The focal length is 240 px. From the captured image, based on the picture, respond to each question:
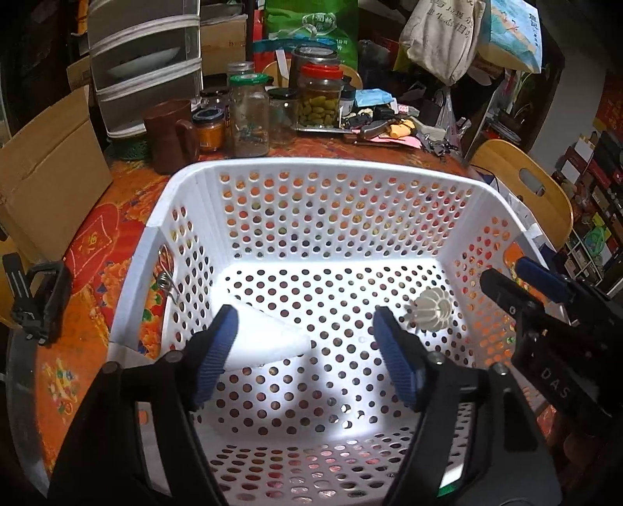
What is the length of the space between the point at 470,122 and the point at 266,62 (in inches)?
32.66

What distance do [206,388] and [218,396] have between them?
0.124 m

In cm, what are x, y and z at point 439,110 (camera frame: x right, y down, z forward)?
(36.7, -37.0, 49.9)

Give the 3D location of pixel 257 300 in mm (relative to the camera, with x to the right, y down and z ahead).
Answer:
(-46, 52, 223)

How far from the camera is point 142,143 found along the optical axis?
1.178 feet

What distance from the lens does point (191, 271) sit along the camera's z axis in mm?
174

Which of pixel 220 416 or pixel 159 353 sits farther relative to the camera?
pixel 159 353

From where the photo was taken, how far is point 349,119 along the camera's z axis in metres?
0.462

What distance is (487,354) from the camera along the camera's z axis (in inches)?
7.14

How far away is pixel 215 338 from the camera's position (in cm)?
8.6

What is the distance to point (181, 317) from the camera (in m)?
0.147

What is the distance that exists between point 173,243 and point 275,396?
0.143m

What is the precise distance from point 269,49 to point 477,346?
1017 millimetres

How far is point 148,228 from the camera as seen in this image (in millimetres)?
120

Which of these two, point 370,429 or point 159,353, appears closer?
point 370,429

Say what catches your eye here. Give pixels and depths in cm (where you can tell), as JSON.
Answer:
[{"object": "white foam block", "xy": [269, 339], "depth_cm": 17.9}, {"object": "brown mug", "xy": [171, 134], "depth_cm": 30.4}, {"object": "cardboard box", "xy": [51, 171]}, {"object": "white ribbed soft ball", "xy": [430, 310], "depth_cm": 19.9}, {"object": "white perforated basket", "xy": [312, 171], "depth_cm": 18.2}, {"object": "metal clip", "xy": [166, 280], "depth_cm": 13.1}]

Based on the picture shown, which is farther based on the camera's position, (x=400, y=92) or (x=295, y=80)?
(x=400, y=92)

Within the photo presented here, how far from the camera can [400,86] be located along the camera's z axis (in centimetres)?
82.0
